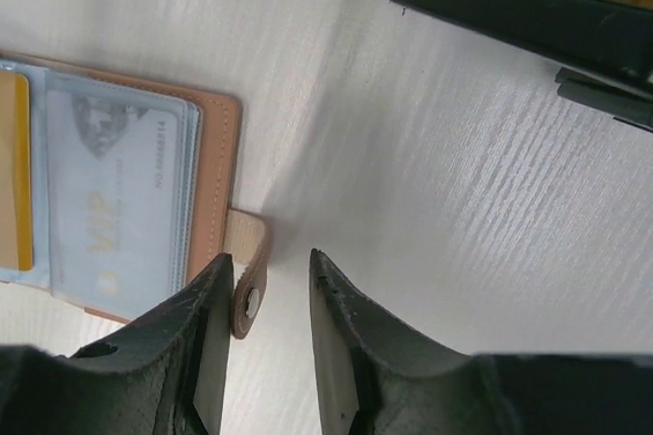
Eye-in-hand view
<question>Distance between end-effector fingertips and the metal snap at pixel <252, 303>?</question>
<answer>15 millimeters.</answer>
